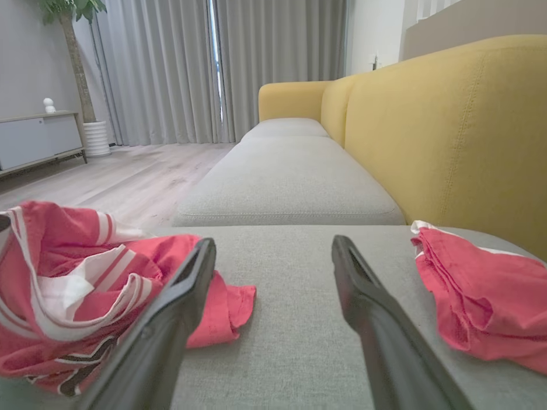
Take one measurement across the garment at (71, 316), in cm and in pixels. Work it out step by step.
Actual size ~ 15.0 cm
Opposite edges: (52, 390), (98, 212)
Size in the image = sqrt((98 - 52)**2 + (390 - 212)**2) = 184 px
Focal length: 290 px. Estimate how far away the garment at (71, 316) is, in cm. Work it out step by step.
Depth = focal length * actual size / size in the image = 290 * 15.0 / 184 = 23.6 cm
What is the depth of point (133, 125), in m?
3.75
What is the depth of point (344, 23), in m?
3.18
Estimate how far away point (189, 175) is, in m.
2.29
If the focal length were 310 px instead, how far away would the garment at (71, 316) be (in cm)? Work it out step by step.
Depth = focal length * actual size / size in the image = 310 * 15.0 / 184 = 25.3 cm
